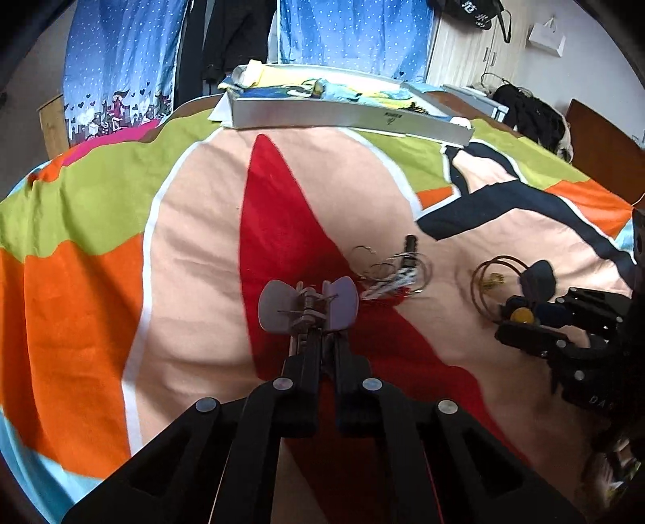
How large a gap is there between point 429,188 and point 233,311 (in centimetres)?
23.6

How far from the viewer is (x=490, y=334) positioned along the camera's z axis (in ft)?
0.522

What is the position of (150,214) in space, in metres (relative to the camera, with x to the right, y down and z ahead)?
(-0.142, -0.047, 0.163)

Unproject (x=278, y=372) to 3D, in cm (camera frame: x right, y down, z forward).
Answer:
(-2.8, 6.2, 14.3)

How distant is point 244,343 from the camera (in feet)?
0.491

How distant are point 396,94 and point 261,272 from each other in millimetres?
465

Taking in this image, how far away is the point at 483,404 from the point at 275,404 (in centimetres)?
12.9

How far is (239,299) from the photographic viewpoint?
16.6 centimetres

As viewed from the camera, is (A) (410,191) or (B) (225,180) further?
(A) (410,191)

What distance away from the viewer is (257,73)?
0.314 metres

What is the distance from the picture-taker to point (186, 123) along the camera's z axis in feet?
0.772

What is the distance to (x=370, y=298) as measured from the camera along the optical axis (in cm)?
19.5

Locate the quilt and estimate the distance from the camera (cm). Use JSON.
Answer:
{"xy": [194, 250], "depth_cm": 17.0}

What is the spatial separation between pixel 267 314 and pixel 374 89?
495 millimetres

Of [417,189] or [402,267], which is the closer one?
[402,267]

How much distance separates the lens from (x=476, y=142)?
343 mm

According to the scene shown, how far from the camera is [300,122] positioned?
232mm
